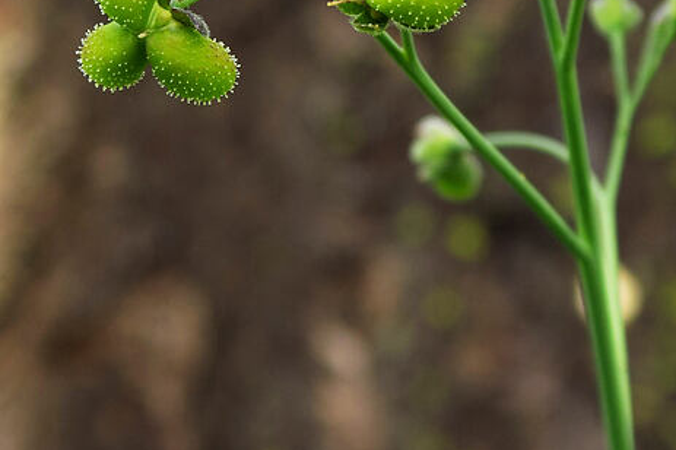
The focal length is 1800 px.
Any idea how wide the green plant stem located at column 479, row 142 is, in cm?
0.1 cm
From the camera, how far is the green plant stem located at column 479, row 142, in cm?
11.5 cm
